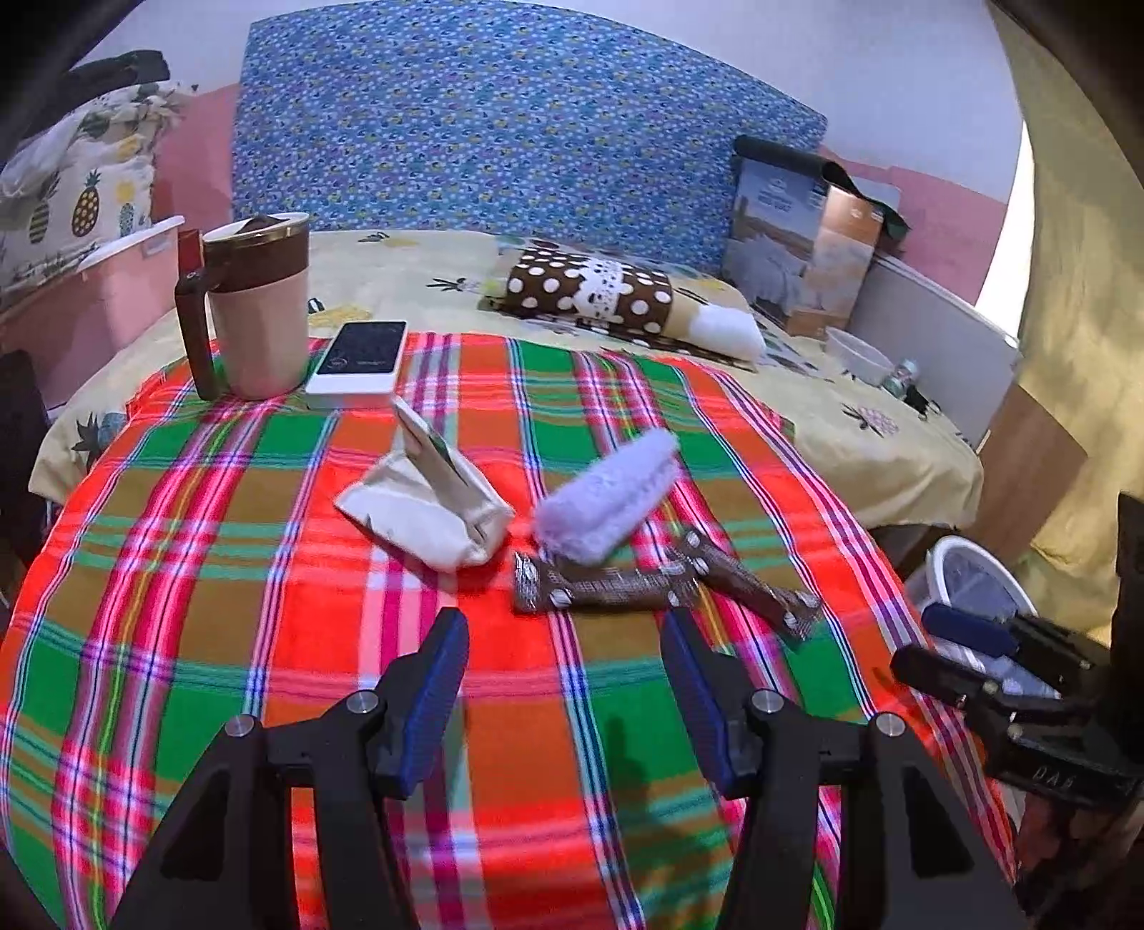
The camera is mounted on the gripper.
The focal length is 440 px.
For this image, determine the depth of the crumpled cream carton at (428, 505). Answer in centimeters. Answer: I'd say 20.2 cm.
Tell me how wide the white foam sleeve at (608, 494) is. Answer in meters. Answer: 0.041 m, roughly.
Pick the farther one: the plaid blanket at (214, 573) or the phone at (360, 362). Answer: Looks like the phone.
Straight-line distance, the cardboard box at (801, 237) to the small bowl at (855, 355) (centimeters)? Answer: ~36.5 cm
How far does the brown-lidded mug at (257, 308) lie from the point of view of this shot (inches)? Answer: Depth: 8.9 in.
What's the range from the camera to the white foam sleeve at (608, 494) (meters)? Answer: Looks like 0.220 m.
